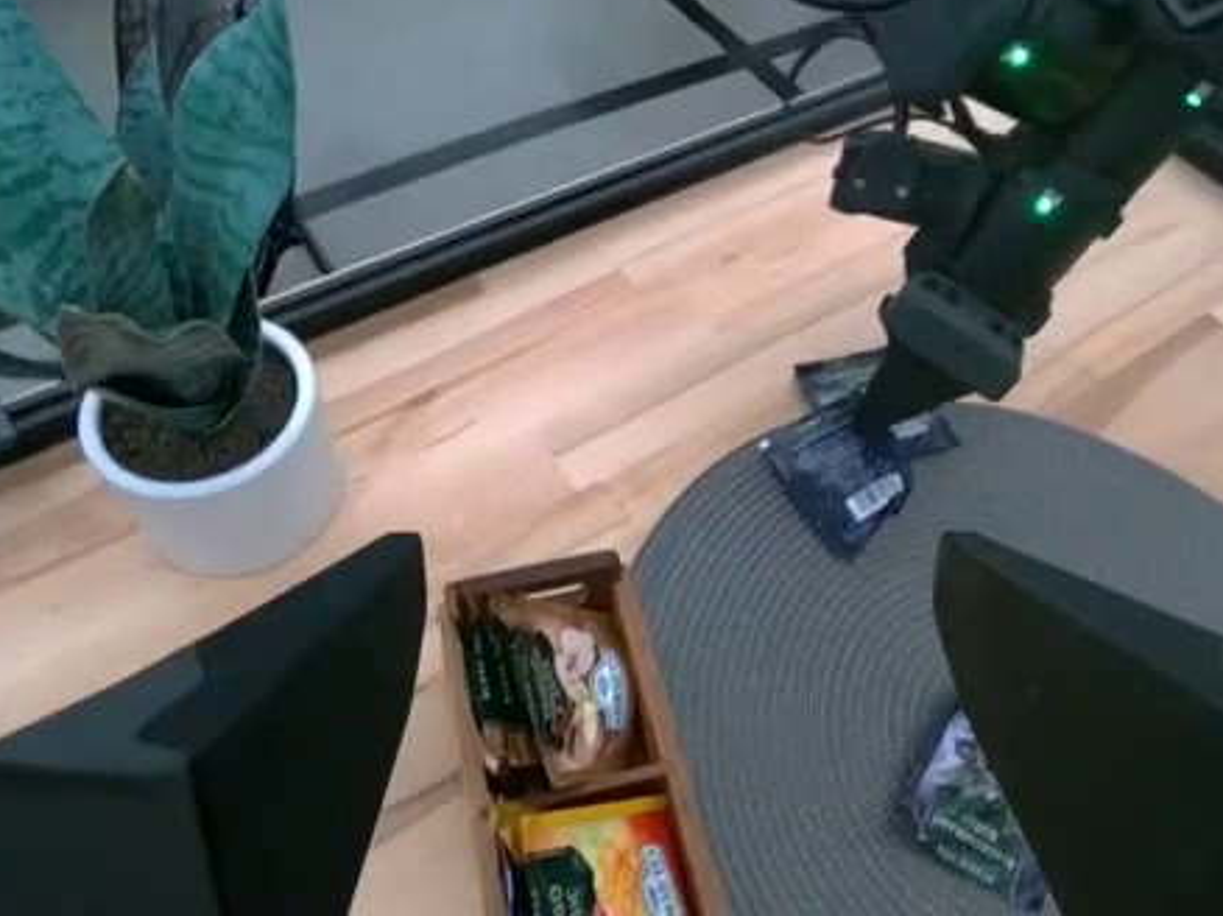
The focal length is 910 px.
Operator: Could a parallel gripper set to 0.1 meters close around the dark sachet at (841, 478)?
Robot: yes
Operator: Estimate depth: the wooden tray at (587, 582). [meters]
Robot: around 0.360 meters
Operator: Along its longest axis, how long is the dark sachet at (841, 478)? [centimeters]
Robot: around 6.9 centimeters
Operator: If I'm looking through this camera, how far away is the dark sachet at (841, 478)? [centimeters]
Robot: around 44.4 centimeters
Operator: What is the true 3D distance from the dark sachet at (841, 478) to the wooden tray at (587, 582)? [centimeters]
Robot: around 15.4 centimeters
